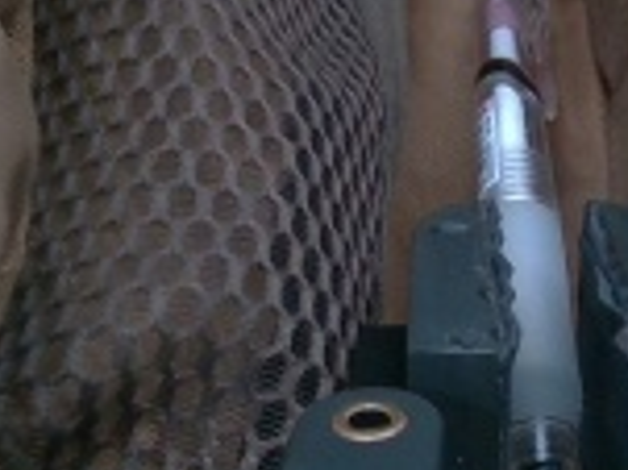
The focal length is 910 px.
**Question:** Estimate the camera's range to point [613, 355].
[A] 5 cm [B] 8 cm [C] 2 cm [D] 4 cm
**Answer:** [B]

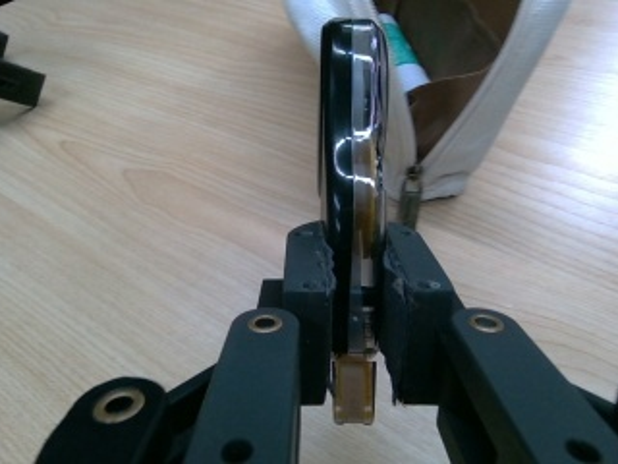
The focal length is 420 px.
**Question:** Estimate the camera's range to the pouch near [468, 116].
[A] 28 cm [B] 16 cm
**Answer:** [B]

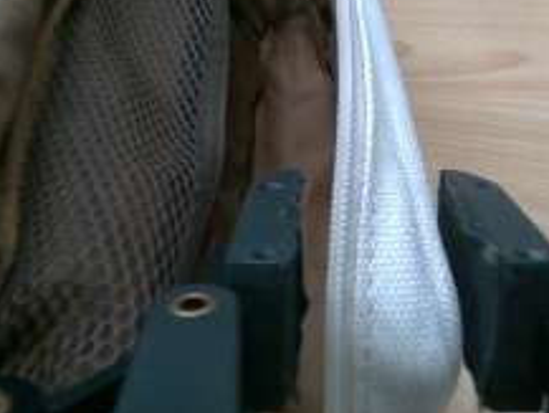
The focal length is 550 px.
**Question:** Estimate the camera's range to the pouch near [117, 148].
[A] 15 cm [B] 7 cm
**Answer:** [A]

